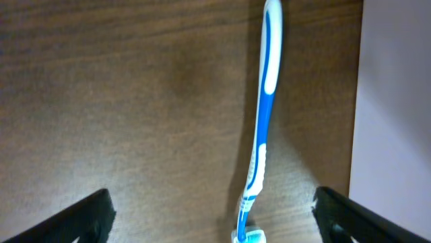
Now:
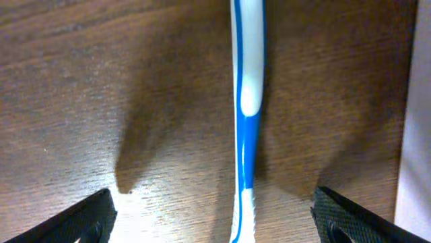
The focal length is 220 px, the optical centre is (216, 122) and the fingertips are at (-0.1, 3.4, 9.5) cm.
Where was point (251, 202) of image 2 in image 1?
[264, 154]
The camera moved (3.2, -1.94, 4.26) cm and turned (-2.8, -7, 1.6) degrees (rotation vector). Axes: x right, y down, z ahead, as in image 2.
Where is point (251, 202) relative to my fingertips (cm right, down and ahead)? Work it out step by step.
In image 1: (264, 154)
Lens distortion: small
Corrected for the turn = (264, 154) rotated by (2.8, 7, -1.6) degrees = (293, 142)
Shift in y = 142 - 202 = -60 px
Pixels from centre = 142 - 122 = 20 px
Depth = (focal length × move down - pixels from centre × move ahead) / shift = (220 × (-1.94) - 20 × 4.26) / (-60) = (-426.8 - 85.2) / (-60) = -512 / (-60) = 8.5 cm
Right of the camera = (x - centre x) × depth / focal length = (251 - 216) × 8.5 / 220 = 1.4 cm
Down from the camera = (y - centre y) × depth / focal length = (202 - 122) × 8.5 / 220 = 3.1 cm
From the fingertips = (right, down, depth) - fingertips = (1.4, 3.1, 8.5) - (-0.1, 3.4, 9.5) = (1.5, -0.3, -1.0) cm
Between the fingers? yes
